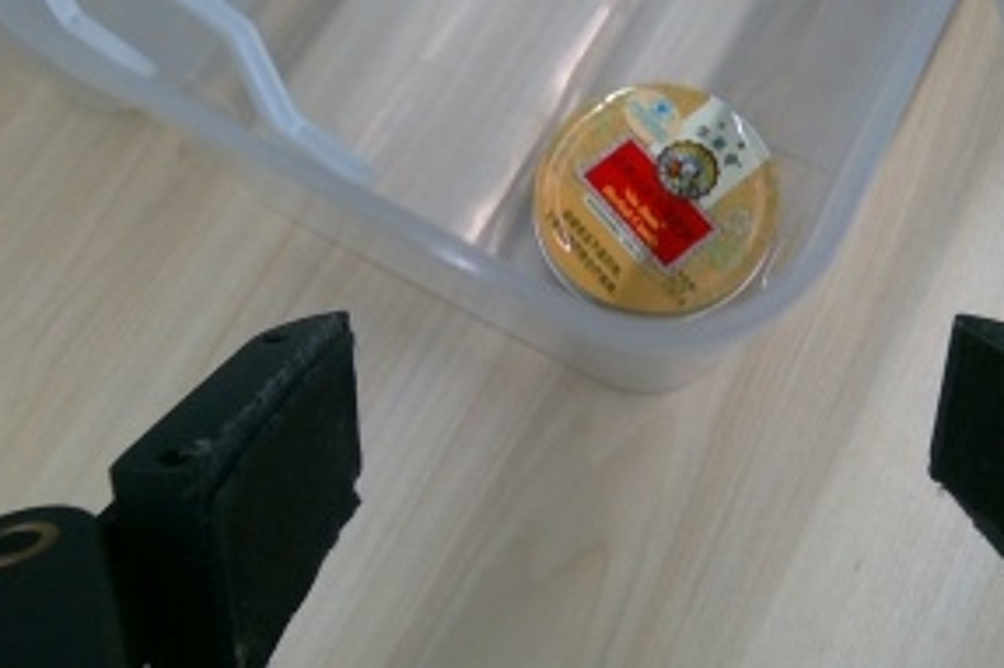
Do you know how wide the round gold candy tin is? (in mm) 68 mm
the box vs the round gold candy tin, which is further away the box
Now find how far the box located at [372, 33] is from the round gold candy tin located at [655, 180]. (in mm) 121 mm
